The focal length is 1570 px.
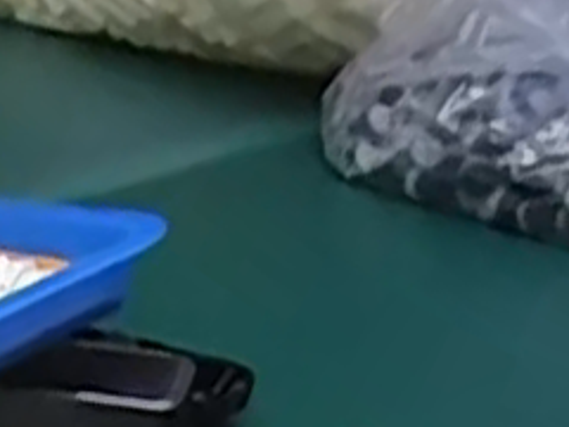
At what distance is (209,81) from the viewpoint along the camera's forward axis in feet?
4.591

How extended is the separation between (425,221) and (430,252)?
0.028m

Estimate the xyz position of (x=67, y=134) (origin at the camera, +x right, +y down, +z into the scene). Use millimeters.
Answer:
(-199, -73, 1433)

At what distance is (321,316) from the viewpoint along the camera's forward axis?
123.2 cm

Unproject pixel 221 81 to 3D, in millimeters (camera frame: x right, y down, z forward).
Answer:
(-55, -116, 1392)

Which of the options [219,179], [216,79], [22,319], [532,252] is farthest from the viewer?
[216,79]

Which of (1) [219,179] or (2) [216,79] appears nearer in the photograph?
(1) [219,179]

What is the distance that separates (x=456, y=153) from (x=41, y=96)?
539 mm

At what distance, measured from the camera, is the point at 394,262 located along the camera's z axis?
3.709ft

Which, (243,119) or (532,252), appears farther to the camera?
(243,119)

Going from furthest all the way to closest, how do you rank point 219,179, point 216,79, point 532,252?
point 216,79, point 219,179, point 532,252

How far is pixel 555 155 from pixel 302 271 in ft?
0.840

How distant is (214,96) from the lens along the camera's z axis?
139.2 centimetres

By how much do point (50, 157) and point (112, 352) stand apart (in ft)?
2.598

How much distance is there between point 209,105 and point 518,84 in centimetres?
38.0

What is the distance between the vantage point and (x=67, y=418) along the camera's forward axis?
0.615 metres

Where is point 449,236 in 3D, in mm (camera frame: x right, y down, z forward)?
(109, 15, 1069)

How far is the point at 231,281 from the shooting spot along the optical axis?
1.276 metres

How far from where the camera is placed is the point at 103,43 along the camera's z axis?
1.481 m

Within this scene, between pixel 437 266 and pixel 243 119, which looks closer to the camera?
pixel 437 266

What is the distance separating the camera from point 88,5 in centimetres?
144.4

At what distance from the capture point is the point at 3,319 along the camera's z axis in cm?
55.5

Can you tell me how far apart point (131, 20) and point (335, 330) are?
0.367 m
